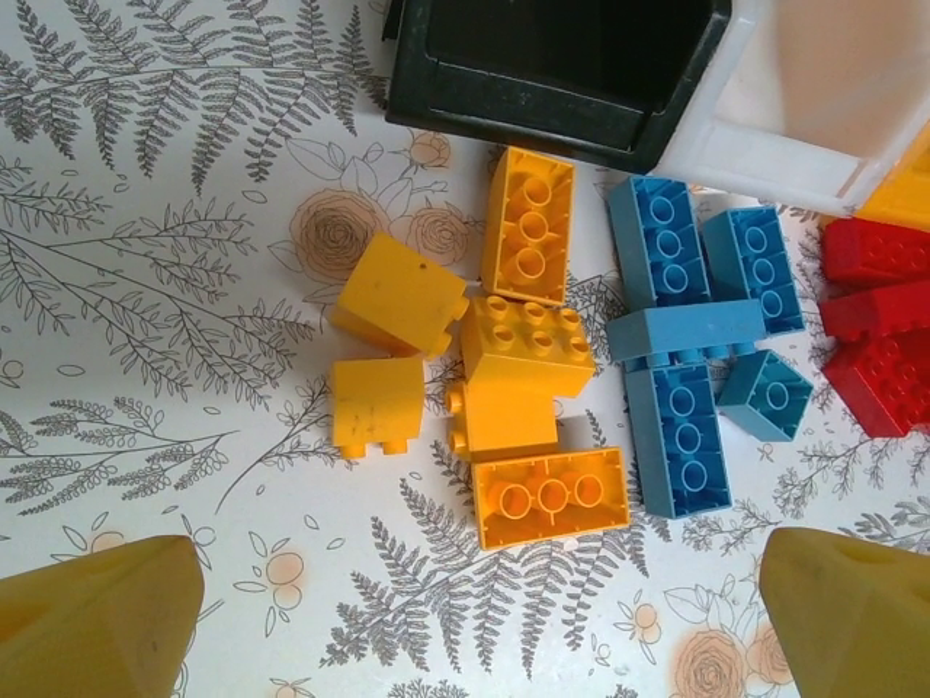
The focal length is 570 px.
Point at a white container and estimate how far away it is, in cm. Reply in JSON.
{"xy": [808, 105], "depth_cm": 31.7}
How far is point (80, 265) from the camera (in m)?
0.199
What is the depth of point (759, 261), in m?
0.272
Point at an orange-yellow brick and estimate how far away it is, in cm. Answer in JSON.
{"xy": [541, 498], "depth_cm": 22.5}
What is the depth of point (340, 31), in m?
0.244
